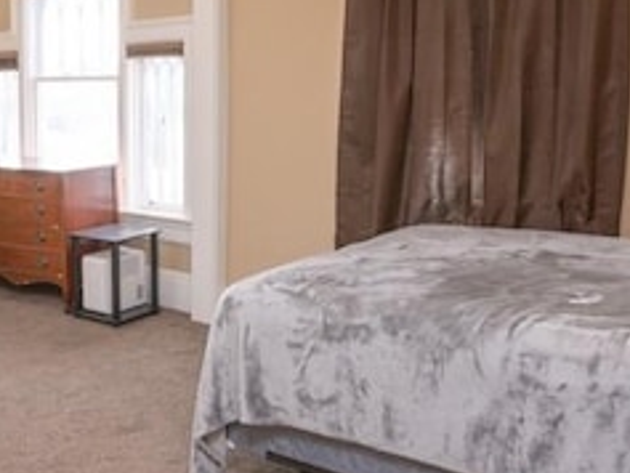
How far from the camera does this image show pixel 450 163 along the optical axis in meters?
3.93

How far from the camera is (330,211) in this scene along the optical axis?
173 inches

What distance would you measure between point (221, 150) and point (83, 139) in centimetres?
147

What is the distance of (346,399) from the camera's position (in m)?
2.50

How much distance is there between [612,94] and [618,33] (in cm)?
25

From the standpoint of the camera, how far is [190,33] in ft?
15.6

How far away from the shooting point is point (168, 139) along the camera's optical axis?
16.8 feet

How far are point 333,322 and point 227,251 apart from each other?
2277mm

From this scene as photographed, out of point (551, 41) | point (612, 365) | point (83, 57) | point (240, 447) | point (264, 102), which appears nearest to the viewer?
point (612, 365)

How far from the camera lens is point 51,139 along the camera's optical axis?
5.76m

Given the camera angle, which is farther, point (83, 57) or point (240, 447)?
point (83, 57)

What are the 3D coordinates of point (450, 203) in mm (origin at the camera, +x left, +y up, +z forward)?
(-596, 167, 3970)

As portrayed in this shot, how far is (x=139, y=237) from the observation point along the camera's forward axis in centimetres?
487

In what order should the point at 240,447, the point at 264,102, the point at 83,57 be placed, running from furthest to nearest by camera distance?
the point at 83,57 > the point at 264,102 > the point at 240,447

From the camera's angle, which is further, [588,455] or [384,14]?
[384,14]

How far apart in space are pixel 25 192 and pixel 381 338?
327cm

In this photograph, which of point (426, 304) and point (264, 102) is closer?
point (426, 304)

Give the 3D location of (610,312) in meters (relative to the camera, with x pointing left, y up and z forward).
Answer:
(-0.75, -0.18, 2.39)

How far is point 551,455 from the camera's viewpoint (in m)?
2.23

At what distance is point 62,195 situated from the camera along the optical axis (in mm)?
4881

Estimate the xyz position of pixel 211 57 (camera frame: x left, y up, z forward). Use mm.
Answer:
(572, 989, 4505)

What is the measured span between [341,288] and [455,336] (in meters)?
0.41

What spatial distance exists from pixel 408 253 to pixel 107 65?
3.04 m
